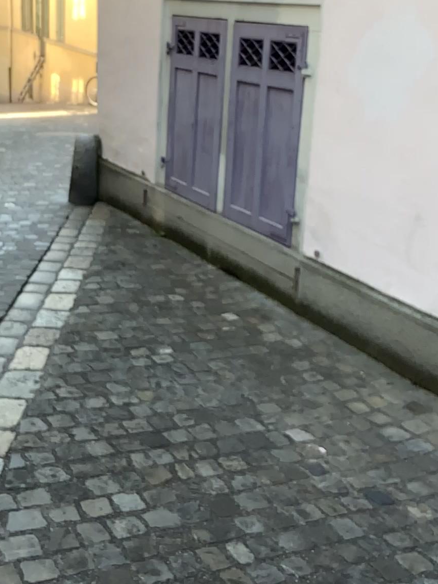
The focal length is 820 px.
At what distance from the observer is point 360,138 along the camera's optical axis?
3.78 metres

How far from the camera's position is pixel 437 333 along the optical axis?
11.5 feet

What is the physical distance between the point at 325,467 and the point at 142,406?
709 mm

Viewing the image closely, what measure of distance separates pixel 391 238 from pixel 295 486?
141 centimetres

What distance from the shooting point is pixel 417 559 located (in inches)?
97.5

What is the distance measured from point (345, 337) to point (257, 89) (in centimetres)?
148

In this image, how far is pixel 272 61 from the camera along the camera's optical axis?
4.32 metres

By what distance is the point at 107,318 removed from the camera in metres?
3.94

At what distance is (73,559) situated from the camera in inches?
87.1

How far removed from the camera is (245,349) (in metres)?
3.83

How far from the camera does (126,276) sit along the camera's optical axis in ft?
15.1

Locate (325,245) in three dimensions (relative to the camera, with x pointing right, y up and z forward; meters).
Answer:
(0.53, 0.23, 4.13)

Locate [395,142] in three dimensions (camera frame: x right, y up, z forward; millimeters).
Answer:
(767, 653, 3594)

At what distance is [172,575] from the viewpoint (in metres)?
2.23

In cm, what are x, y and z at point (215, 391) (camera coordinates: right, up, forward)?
(-2, -40, 334)
